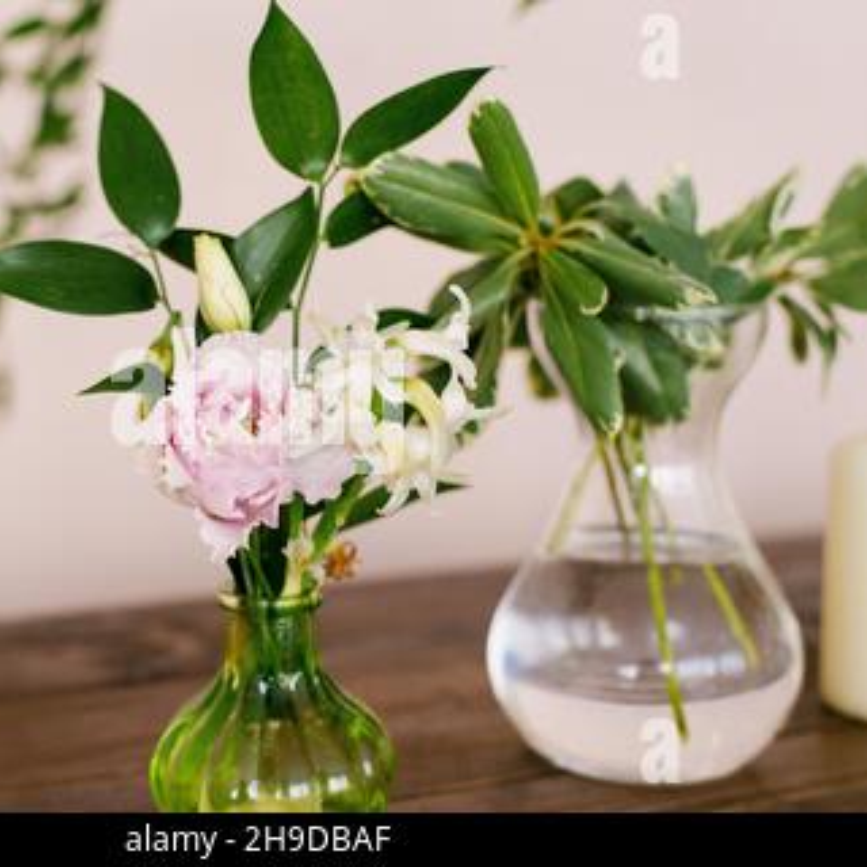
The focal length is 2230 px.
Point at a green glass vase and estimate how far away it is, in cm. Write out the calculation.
Pixel: (272, 727)
Edges: (158, 746), (372, 713)
Apparent size = sqrt((372 - 158)^2 + (746 - 713)^2) = 217 px
Actual size ≈ 7.6 cm
Depth = focal length * actual size / apparent size = 2230 * 7.6 / 217 = 78.1 cm
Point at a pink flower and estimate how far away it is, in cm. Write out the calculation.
Pixel: (242, 440)
Edges: (212, 337), (266, 524)
Apparent size = sqrt((266 - 212)^2 + (524 - 337)^2) = 195 px
Actual size ≈ 6.3 cm
Depth = focal length * actual size / apparent size = 2230 * 6.3 / 195 = 72.0 cm
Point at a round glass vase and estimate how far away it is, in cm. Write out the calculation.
Pixel: (651, 605)
Edges: (619, 778), (711, 312)
Apparent size = sqrt((711 - 619)^2 + (778 - 312)^2) = 475 px
Actual size ≈ 19.7 cm
Depth = focal length * actual size / apparent size = 2230 * 19.7 / 475 = 92.5 cm
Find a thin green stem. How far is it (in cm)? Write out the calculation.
Pixel: (654, 575)
Edges: (629, 429), (684, 738)
Apparent size = sqrt((684 - 629)^2 + (738 - 429)^2) = 314 px
Actual size ≈ 13.0 cm
Depth = focal length * actual size / apparent size = 2230 * 13.0 / 314 = 92.3 cm
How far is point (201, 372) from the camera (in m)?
0.723
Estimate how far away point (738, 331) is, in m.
0.913
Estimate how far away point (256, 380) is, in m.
0.720
